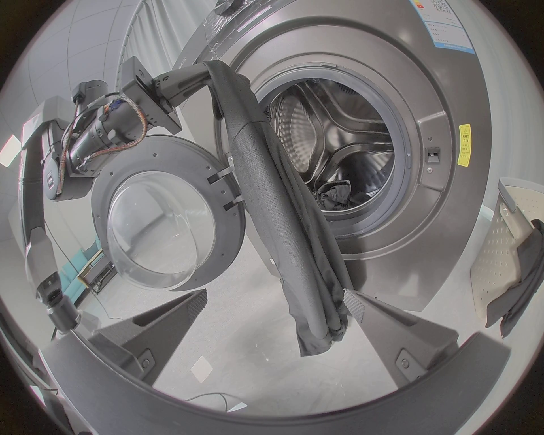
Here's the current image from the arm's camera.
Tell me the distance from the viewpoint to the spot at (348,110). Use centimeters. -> 34.8 cm
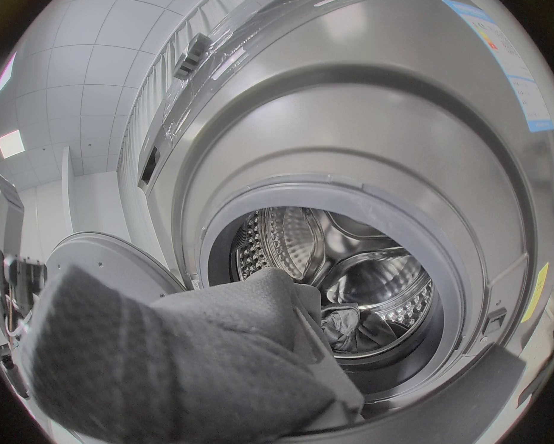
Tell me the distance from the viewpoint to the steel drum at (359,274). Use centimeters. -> 40.2 cm
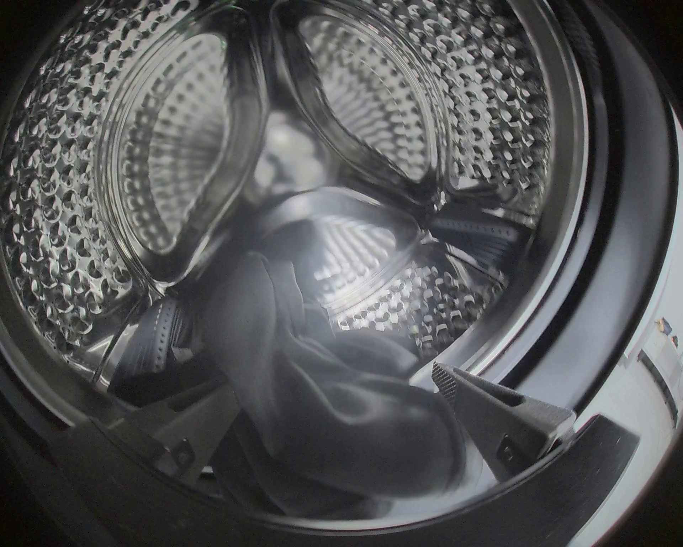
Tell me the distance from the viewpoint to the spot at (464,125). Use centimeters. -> 18.3 cm
